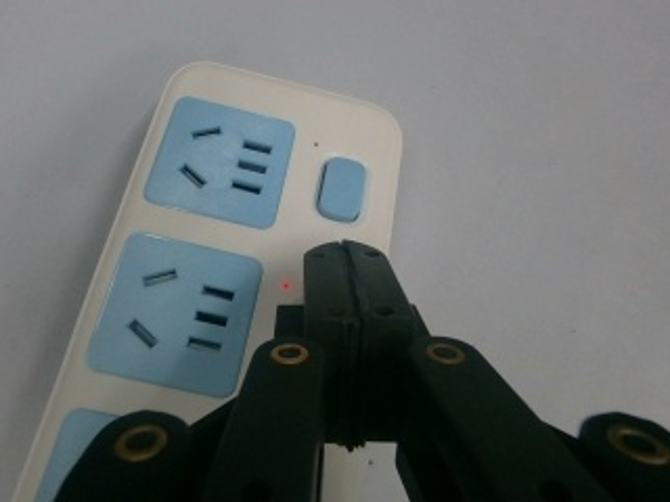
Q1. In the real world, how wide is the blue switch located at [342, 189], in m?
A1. Maybe 0.012 meters.

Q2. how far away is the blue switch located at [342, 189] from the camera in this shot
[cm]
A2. That's 12.6 centimeters.

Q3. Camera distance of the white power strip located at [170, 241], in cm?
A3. The white power strip located at [170, 241] sits about 11.5 centimeters away.

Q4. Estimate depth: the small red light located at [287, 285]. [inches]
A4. About 4.6 inches.

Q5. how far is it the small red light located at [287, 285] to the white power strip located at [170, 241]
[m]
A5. It comes to 0.032 meters.

